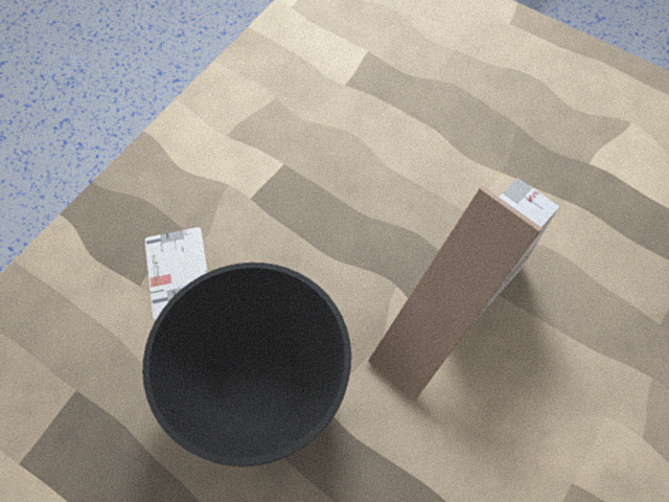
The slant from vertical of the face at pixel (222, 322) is 34°.
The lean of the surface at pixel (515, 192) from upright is 90°.
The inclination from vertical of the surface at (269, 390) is 90°.
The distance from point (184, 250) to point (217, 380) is 13.4 centimeters.
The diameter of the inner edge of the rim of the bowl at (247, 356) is 14.6 centimeters.
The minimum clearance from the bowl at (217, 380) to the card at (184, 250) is 3.6 centimeters.
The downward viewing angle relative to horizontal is 64°.
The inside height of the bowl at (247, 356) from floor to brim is 8.0 centimeters.
